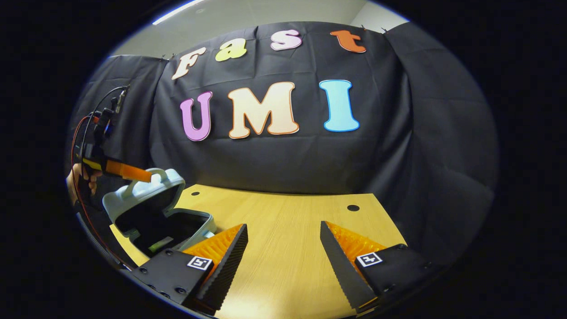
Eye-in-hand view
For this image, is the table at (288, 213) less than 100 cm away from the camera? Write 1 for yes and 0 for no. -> 1
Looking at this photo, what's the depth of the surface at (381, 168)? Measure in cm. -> 64.8 cm
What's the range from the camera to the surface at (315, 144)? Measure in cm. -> 66.7 cm
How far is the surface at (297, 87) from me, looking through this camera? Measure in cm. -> 63.0 cm
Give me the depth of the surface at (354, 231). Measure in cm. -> 40.2 cm
